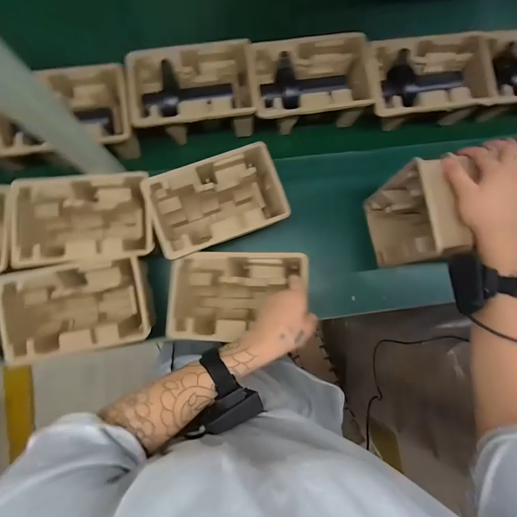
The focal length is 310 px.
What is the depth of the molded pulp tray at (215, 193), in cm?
58.8
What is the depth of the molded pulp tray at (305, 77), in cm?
61.0
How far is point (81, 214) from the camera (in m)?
0.523
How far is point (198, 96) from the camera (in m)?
0.560
